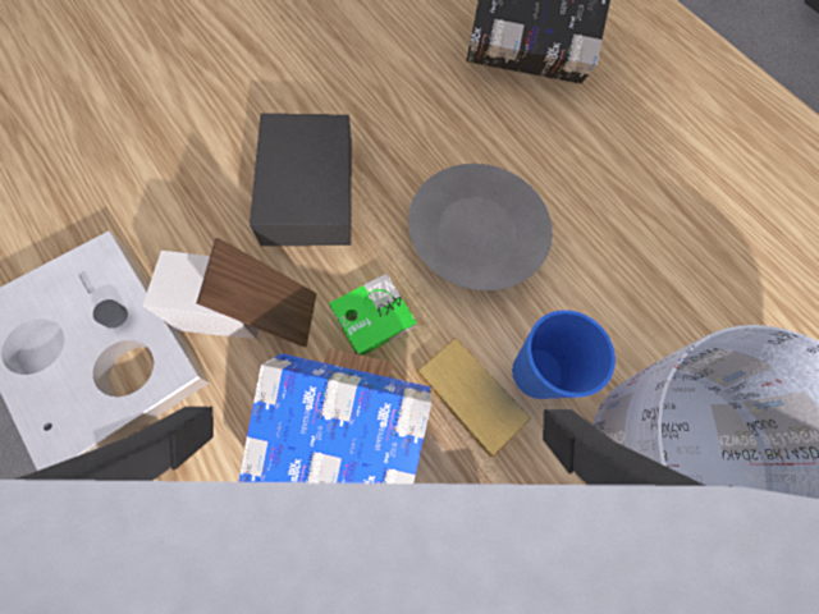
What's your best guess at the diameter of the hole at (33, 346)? about 1.9 inches
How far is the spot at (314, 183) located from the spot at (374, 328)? about 5.9 inches
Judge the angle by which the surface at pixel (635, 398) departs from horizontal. about 86°
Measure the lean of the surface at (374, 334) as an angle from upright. about 89°
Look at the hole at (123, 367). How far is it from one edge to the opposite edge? about 1.9 inches
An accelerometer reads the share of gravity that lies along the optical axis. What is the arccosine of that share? about 21°
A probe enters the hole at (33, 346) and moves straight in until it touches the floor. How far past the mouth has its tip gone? about 0.7 inches
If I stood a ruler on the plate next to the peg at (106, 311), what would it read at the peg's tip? about 0.5 inches
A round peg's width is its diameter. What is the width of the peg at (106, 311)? about 0.9 inches
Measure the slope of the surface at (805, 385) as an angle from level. about 86°
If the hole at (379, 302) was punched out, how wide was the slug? about 1.1 inches
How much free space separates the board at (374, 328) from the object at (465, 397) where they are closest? about 1.3 inches
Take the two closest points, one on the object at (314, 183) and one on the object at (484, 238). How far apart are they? about 2.2 inches
